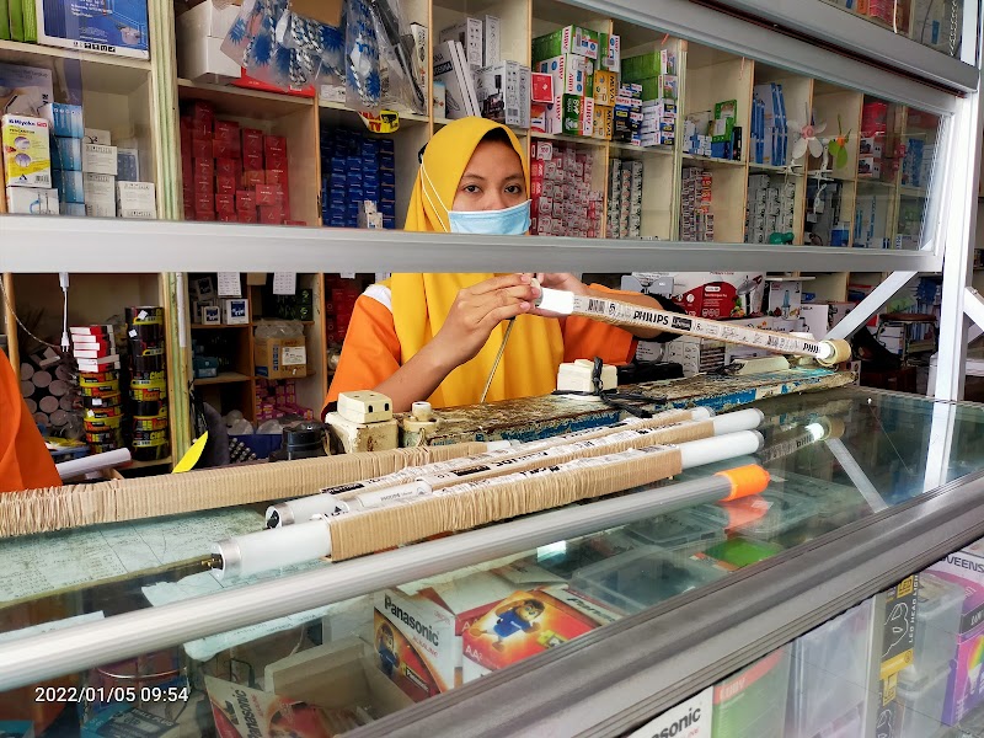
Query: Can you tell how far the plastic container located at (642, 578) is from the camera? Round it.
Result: 94 centimeters
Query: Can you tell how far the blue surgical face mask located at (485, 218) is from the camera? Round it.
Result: 187 centimeters
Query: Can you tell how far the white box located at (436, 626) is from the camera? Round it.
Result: 85 centimeters
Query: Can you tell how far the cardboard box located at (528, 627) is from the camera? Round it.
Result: 87 centimeters
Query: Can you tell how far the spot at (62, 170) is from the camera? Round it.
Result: 232 centimeters
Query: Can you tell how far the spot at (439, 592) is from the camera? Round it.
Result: 90 centimeters
